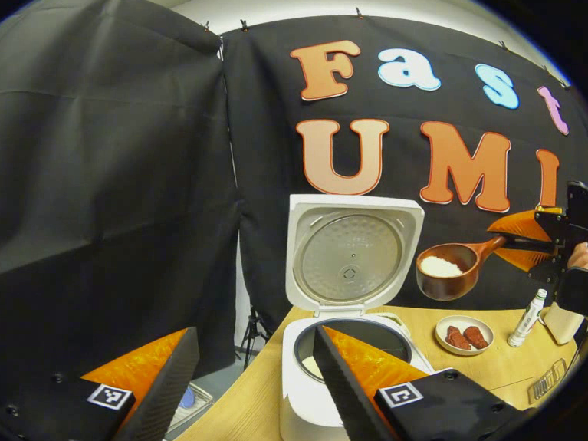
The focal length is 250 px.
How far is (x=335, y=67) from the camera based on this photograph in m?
0.80

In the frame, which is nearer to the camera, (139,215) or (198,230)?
(139,215)

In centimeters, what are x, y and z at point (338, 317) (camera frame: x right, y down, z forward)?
(10.0, 22.5, 47.1)

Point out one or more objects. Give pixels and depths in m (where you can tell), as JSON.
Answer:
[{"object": "wooden spoon", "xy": [447, 269]}, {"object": "rice cooker", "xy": [309, 410], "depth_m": 0.194}]

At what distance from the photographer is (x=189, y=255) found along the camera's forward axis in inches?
30.32

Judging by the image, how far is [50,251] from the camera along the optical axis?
1.022 feet

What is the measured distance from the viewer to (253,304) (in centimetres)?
115.4

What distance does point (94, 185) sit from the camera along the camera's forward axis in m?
0.41

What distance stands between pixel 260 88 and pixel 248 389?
119.3cm

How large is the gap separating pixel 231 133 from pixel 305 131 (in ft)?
1.06

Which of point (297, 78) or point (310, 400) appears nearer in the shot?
point (310, 400)

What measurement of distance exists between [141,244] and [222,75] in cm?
92.2

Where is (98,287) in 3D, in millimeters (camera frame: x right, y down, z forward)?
(-463, 181, 429)

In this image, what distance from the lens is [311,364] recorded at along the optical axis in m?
0.42

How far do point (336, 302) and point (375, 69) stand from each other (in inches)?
35.96

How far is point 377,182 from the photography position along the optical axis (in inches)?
32.53

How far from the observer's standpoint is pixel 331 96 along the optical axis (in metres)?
0.83
